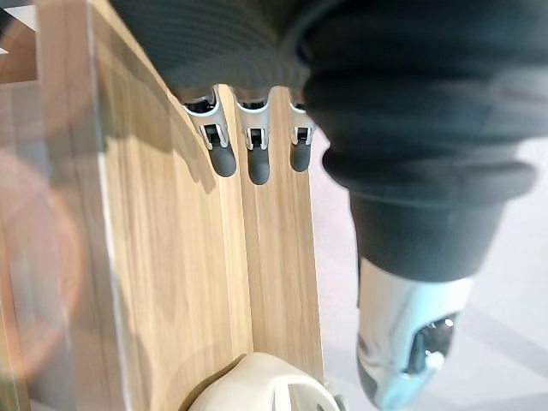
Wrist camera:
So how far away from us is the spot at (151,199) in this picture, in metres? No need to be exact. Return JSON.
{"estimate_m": 0.09}

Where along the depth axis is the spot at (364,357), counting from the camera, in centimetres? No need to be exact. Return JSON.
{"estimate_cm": 8}

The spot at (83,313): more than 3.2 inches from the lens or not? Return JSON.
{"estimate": false}

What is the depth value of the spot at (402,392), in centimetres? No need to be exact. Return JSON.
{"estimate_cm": 8}

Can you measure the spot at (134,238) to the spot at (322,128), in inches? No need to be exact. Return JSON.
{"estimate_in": 2}

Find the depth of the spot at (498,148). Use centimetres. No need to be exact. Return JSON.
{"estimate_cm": 4}

